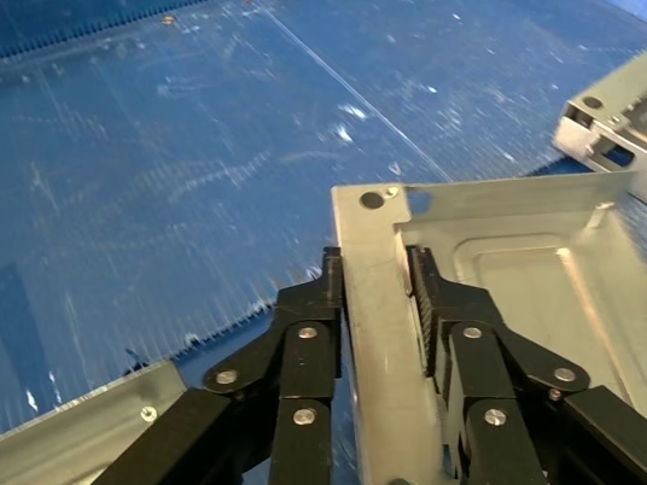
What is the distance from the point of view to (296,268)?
0.649ft

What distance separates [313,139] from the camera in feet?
0.804

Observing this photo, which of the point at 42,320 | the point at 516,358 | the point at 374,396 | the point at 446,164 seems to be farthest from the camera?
the point at 446,164

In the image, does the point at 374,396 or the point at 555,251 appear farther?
the point at 555,251

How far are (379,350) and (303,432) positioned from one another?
5.7cm

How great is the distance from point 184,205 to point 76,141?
7.0 cm

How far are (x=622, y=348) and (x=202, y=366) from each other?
142 mm

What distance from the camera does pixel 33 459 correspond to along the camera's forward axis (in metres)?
0.149

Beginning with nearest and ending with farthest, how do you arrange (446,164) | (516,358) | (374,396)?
(516,358), (374,396), (446,164)

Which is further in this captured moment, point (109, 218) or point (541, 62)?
point (541, 62)

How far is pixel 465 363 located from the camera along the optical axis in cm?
10.7

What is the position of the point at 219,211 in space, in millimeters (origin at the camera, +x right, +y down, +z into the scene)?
(-42, -12, 217)

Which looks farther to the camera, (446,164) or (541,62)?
(541,62)

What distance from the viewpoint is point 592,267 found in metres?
0.193

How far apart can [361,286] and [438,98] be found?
5.63 inches

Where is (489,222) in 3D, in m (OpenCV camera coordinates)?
(0.064, -0.008, 0.201)

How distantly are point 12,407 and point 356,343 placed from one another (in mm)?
113

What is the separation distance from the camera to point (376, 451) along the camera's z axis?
12.6 cm

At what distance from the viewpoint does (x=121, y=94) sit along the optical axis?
0.270 meters

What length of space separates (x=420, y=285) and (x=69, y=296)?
12.9 centimetres

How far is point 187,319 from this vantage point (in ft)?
0.609

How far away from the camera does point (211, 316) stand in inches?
7.32

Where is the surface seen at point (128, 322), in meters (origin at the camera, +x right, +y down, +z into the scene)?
(-0.068, 0.028, 0.186)
